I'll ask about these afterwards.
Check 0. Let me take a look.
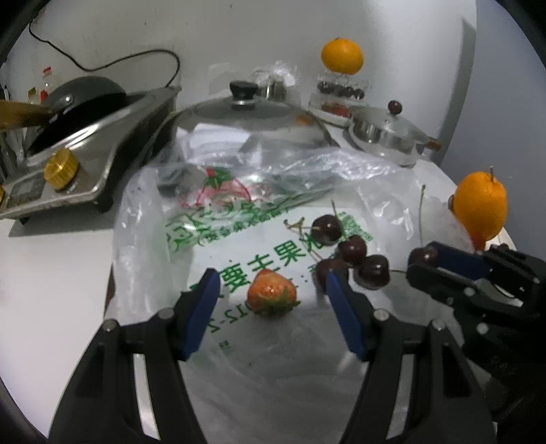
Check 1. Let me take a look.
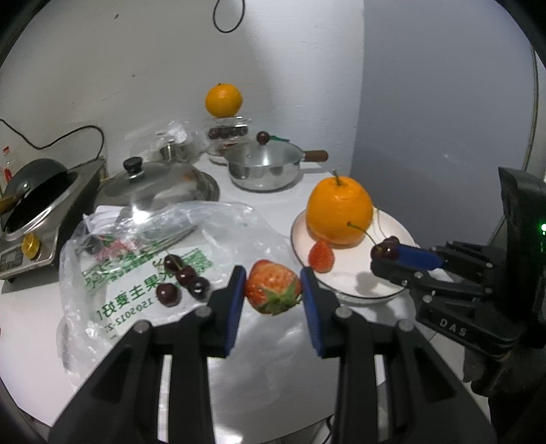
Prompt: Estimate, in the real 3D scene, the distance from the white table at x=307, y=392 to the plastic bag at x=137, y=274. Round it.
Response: approx 26 centimetres

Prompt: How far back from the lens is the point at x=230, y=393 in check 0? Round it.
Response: The point at x=230, y=393 in check 0 sits about 10 centimetres away.

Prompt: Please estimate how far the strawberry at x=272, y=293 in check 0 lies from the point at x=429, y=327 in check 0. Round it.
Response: Straight line: 9 centimetres.

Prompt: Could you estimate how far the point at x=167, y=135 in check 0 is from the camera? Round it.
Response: I'd estimate 24 centimetres.

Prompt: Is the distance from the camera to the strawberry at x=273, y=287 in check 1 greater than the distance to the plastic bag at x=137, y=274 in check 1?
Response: no

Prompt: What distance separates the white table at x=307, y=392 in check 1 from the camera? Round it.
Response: I'd say 14 centimetres.

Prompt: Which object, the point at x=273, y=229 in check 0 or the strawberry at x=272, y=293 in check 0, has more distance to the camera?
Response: The point at x=273, y=229 in check 0, I'd say.

